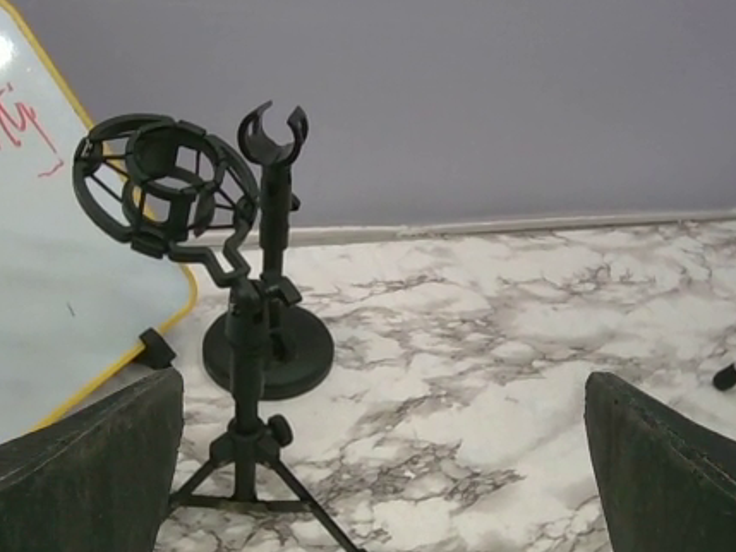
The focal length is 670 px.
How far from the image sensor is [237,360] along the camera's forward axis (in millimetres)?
373

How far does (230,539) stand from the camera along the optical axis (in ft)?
1.484

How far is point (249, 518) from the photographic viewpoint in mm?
467

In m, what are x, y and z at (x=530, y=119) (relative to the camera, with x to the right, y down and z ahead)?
(0.185, -0.177, 0.758)

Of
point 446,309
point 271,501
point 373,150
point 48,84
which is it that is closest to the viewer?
point 271,501

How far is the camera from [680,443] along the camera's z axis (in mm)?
96

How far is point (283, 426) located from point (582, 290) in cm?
42.7

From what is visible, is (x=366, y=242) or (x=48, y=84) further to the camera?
(x=366, y=242)

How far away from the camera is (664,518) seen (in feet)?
0.327

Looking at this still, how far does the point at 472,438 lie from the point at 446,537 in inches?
3.83

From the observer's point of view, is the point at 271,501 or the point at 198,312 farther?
the point at 198,312

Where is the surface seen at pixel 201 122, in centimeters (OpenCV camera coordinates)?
(-15.8, -14.6, 66.0)

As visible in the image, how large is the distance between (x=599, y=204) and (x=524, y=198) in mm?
118

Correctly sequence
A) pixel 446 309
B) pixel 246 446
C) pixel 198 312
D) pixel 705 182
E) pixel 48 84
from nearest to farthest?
pixel 246 446, pixel 48 84, pixel 198 312, pixel 446 309, pixel 705 182

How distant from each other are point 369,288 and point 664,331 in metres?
0.315

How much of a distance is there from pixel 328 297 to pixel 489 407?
19.5 cm

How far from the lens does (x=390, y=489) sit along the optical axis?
0.498 meters

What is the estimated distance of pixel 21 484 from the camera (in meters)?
0.090

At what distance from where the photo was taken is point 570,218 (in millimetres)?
847

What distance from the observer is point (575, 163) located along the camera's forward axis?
81.7 centimetres

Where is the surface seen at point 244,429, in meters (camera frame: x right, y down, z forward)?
(-0.074, 0.093, 0.409)

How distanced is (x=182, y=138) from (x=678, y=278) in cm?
61.7

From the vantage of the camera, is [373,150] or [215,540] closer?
[215,540]
